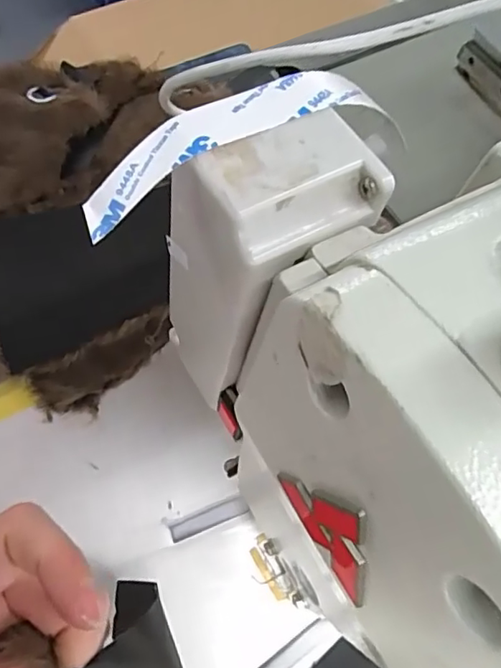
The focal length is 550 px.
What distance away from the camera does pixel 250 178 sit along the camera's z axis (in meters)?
0.144

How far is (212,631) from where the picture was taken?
31.9cm

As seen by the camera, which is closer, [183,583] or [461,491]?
[461,491]

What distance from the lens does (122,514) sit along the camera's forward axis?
0.337 metres

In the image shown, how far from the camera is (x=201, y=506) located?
0.345 meters

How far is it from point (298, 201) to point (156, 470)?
25.0 centimetres

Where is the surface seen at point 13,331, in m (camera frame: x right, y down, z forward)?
(-0.170, -0.002, 0.377)

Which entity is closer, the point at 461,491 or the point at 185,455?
the point at 461,491

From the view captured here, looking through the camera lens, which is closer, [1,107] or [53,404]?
[53,404]

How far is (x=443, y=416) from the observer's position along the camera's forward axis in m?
0.110

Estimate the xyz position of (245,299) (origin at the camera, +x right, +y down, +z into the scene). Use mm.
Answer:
(-3, -10, 163)

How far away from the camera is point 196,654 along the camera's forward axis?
31.2cm

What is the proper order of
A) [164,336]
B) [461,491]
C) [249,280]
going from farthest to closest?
[164,336]
[249,280]
[461,491]

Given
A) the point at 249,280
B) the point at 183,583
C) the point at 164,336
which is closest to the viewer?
the point at 249,280

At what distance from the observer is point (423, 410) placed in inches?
4.33

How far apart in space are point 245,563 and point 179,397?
11.0 centimetres

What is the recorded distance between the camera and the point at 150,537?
0.333 m

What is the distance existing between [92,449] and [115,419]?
0.024 metres

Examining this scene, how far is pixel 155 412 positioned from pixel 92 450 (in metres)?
0.047

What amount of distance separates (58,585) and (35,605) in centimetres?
3.1

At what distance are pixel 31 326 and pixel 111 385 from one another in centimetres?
8.0

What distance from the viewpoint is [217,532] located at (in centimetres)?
33.9

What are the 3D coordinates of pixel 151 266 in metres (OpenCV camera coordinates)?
(-0.069, -0.046, 0.372)
